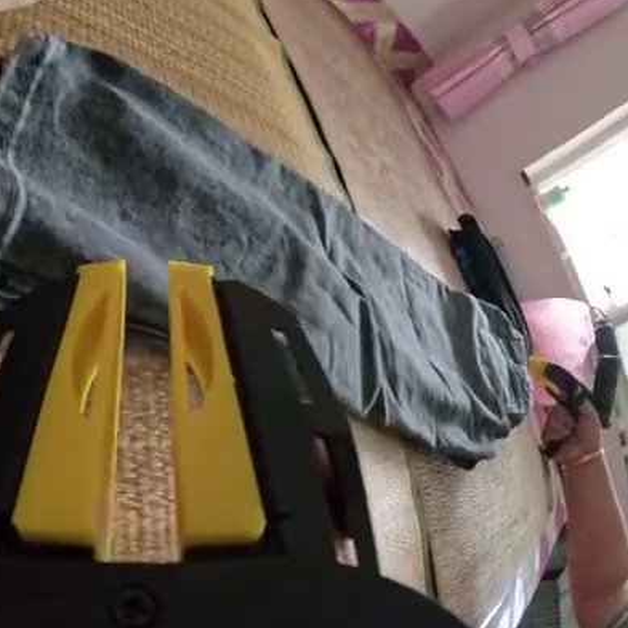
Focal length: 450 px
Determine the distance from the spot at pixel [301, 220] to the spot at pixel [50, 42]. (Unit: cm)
25.6cm
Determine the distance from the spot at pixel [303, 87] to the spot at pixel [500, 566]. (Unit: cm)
77.8cm
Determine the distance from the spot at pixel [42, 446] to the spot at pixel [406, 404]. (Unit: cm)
41.5cm
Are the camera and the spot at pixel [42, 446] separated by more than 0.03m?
yep
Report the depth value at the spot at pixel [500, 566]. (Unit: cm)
62.9cm
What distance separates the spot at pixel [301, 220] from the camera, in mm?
398mm
